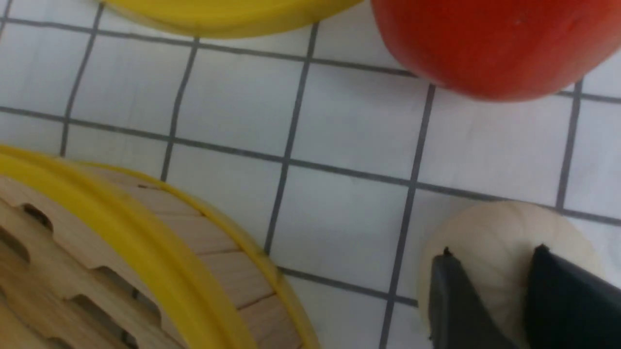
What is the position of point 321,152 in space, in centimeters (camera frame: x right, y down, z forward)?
(0.1, -1.3, 20.0)

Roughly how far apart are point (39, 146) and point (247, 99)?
0.11 meters

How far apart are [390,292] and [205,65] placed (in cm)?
13.9

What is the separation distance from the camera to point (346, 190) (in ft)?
0.64

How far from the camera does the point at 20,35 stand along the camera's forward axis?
0.796 ft

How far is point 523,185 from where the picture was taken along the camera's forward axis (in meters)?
0.18

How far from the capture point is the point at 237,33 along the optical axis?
0.21 m

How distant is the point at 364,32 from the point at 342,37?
10mm

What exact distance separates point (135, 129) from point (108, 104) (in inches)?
0.80

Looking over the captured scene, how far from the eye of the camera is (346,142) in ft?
0.65

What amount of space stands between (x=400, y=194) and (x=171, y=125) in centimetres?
11.6

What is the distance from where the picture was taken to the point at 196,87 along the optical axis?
21.7 cm

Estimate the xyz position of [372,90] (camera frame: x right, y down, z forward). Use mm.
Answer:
(24, -42, 199)

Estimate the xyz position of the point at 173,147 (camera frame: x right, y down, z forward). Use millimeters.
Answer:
(-71, -17, 214)

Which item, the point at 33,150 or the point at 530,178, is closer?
the point at 530,178

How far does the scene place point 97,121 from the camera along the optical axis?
0.723 ft

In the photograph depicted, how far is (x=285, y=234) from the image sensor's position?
19.9cm

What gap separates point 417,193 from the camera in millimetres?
188

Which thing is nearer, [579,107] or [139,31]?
[579,107]

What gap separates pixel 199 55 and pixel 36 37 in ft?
0.32
